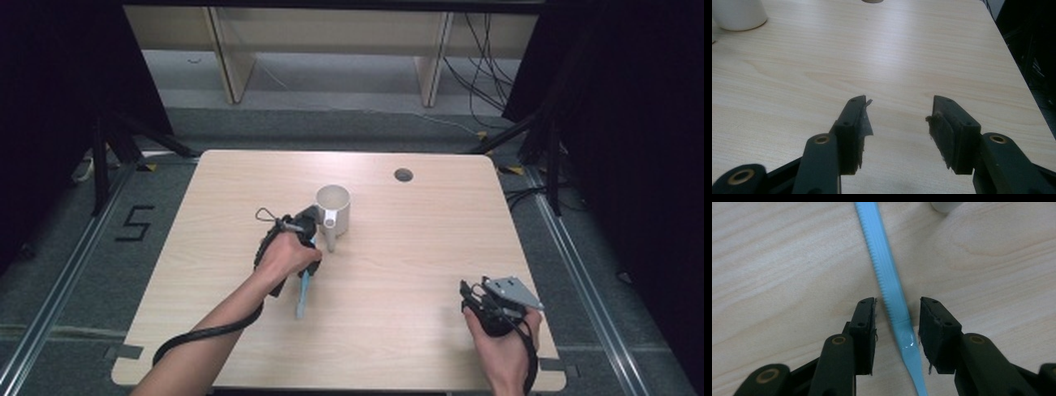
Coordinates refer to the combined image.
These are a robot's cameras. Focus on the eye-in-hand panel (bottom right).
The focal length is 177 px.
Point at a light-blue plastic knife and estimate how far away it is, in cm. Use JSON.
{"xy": [889, 283], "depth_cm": 11.0}
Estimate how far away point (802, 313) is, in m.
0.112
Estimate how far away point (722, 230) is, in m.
0.103
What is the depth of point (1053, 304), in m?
0.118
